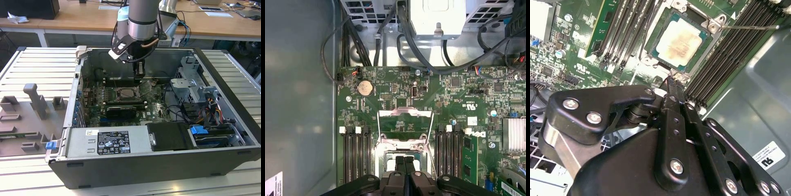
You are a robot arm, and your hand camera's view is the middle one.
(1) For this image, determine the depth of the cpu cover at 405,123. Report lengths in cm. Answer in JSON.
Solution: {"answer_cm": 22.0}
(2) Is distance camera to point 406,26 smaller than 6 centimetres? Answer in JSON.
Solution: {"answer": false}
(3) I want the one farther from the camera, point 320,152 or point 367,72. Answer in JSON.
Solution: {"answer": "point 367,72"}
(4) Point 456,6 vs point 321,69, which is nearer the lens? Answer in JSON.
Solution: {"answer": "point 456,6"}
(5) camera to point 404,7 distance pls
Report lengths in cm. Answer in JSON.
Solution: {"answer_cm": 15.9}
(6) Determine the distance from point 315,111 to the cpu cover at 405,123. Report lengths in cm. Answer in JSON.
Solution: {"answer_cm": 11.2}
